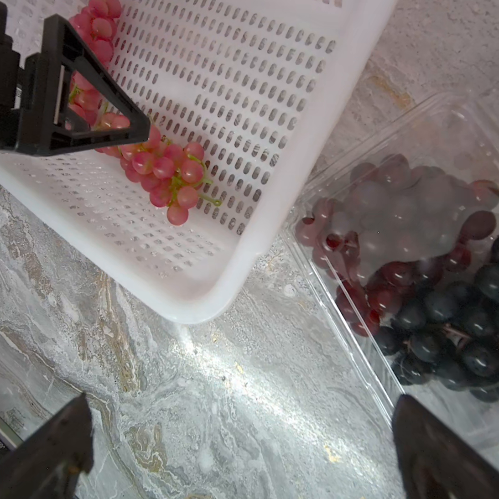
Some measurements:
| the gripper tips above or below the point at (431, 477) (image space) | above |
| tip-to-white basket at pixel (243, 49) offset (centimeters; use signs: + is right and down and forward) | 0.4, -10.7, 25.9 |
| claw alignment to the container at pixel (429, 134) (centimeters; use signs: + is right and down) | 14.2, -5.0 |
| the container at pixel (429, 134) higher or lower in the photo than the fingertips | higher |
